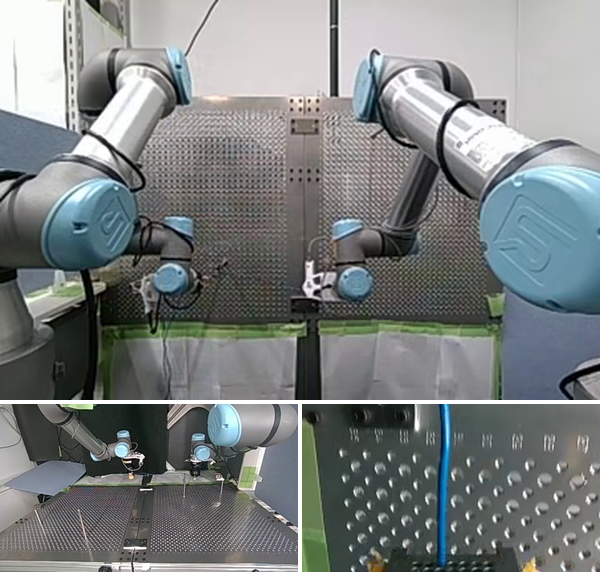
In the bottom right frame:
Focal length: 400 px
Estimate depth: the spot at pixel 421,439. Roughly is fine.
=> 28 cm or so.
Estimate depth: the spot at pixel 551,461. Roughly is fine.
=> 26 cm or so.
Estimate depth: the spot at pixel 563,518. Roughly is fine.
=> 27 cm or so.
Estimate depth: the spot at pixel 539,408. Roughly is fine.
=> 25 cm or so.
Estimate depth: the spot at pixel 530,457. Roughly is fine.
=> 26 cm or so.
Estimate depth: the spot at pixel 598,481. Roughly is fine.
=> 25 cm or so.
